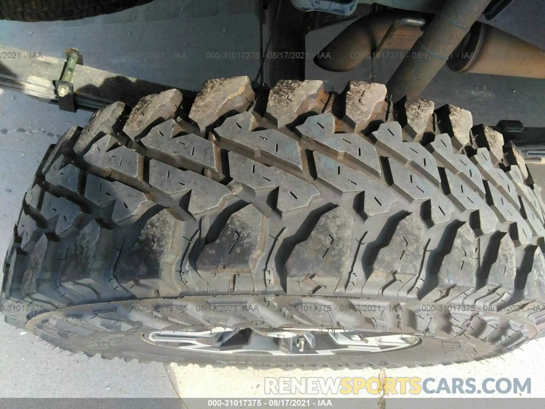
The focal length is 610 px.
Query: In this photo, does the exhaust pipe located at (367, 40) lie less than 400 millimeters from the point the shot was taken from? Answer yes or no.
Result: no
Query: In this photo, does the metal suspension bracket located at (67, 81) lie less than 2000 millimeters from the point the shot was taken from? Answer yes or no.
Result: yes
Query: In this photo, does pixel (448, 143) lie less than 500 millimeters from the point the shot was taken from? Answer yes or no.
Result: no
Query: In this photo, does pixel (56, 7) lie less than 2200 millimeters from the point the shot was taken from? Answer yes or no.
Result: yes
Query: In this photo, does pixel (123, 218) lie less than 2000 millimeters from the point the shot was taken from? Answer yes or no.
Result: yes
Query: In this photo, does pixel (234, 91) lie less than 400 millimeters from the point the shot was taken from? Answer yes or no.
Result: no
